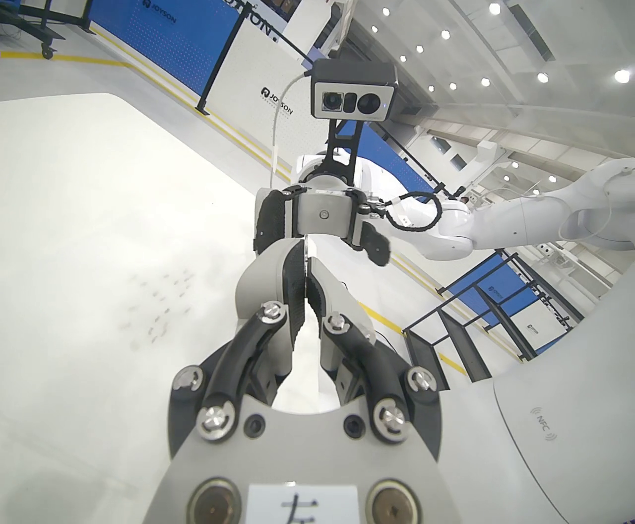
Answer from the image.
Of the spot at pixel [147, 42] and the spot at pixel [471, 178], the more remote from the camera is the spot at pixel [471, 178].
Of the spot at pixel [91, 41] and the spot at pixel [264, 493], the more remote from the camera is the spot at pixel [91, 41].
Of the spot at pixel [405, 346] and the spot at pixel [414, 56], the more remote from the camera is the spot at pixel [414, 56].
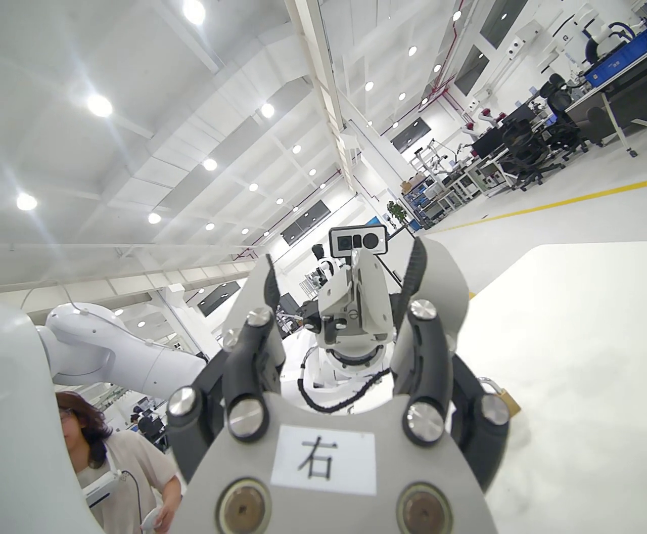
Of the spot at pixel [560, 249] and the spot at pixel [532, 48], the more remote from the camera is the spot at pixel [532, 48].
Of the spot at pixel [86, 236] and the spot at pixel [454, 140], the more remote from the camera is the spot at pixel [454, 140].
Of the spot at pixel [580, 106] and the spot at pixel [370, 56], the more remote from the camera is the spot at pixel [370, 56].
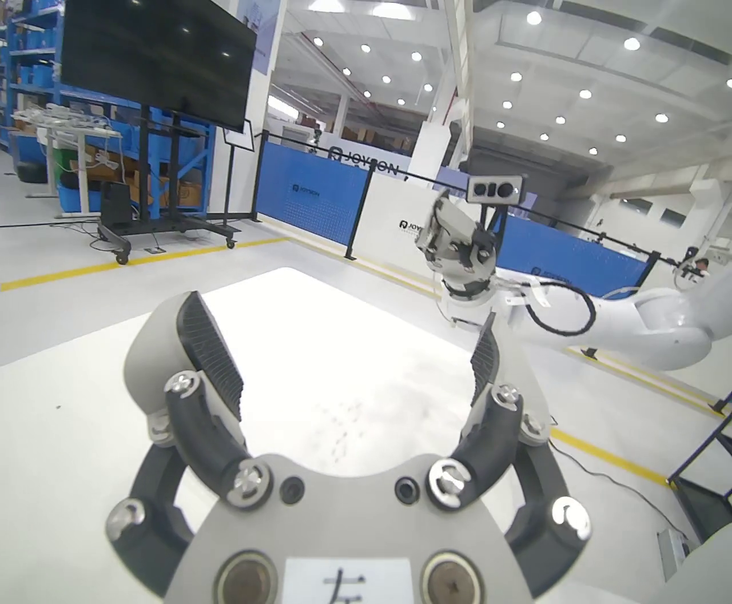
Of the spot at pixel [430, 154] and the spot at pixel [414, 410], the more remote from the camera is the spot at pixel [430, 154].
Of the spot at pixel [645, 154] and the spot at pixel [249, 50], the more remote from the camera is the spot at pixel [645, 154].
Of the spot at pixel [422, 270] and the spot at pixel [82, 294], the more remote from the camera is the spot at pixel [422, 270].
